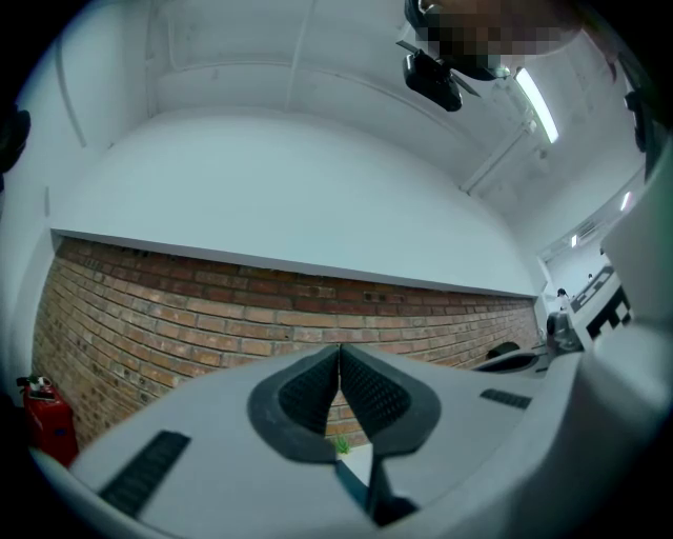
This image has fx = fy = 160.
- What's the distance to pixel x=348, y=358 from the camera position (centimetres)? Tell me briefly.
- The distance between the lens and pixel x=348, y=358 is 9.7 centimetres.
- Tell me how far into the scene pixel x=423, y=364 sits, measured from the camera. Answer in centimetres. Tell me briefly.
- Looking through the camera, pixel x=423, y=364 is about 7.4 centimetres away.
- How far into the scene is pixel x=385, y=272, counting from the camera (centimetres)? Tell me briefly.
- The distance from the camera to pixel x=385, y=272 is 60.6 centimetres.
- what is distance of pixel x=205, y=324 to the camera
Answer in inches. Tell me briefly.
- Measured from the camera, pixel x=205, y=324 is 17.8 inches away.
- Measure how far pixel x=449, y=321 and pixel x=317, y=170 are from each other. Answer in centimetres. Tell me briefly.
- Pixel x=449, y=321 and pixel x=317, y=170 sit about 112.6 centimetres from each other.
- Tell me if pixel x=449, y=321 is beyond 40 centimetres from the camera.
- Yes.
